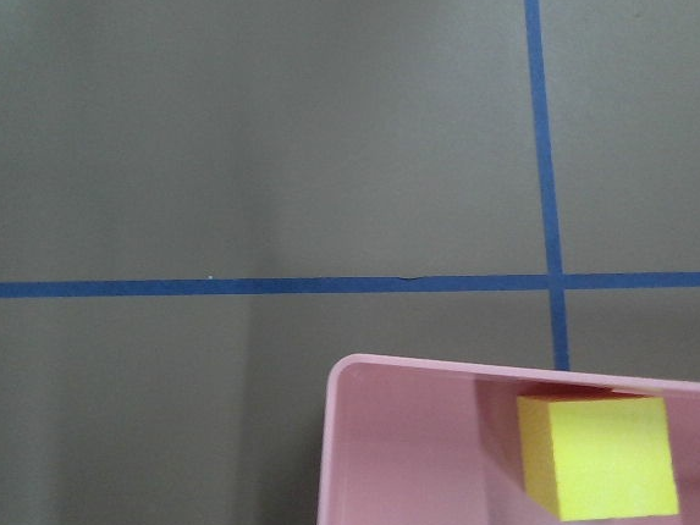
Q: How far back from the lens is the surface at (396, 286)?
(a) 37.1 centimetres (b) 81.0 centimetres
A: (a)
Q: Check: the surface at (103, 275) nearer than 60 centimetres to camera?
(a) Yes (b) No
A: (a)
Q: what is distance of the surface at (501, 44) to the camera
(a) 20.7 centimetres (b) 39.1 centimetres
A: (b)
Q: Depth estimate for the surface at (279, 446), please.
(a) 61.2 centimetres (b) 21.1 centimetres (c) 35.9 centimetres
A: (c)
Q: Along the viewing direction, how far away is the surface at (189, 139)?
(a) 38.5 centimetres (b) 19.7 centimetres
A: (a)
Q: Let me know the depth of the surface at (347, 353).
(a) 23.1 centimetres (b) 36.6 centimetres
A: (b)
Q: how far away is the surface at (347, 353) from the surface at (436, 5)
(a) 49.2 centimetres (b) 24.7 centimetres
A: (b)
